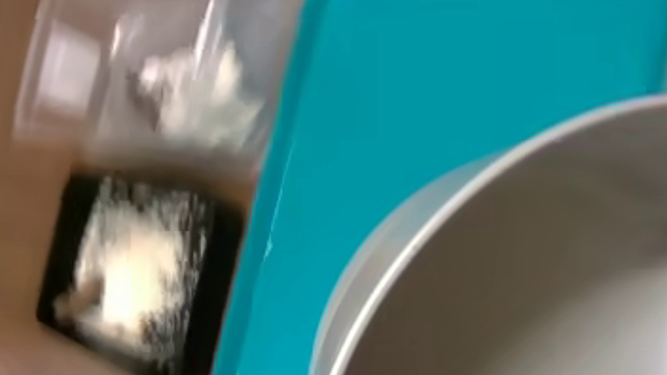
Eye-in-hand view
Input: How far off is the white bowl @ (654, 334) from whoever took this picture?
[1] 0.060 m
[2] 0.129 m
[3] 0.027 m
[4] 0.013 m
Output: 2
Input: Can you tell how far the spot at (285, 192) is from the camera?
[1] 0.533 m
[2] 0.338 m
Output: 1
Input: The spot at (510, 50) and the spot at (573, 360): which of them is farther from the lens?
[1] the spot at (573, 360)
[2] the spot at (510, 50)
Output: 2
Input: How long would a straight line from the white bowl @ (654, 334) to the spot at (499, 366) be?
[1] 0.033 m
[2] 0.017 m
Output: 1
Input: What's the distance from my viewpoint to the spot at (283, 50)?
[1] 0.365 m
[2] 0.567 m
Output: 2
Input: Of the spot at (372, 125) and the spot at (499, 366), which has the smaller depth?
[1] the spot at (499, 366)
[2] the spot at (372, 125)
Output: 1
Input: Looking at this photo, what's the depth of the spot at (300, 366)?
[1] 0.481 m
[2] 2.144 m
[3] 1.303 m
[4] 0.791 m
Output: 1
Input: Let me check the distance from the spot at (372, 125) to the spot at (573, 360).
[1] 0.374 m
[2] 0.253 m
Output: 1
